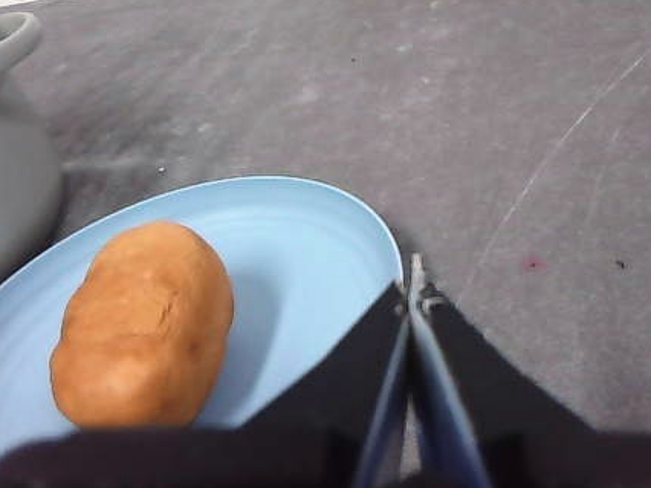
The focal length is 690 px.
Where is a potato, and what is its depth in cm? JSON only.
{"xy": [136, 357], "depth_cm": 23.6}
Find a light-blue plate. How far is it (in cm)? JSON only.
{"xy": [310, 256], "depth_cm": 33.4}
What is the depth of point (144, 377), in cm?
23.4
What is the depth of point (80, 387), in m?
0.23
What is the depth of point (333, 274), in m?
0.32
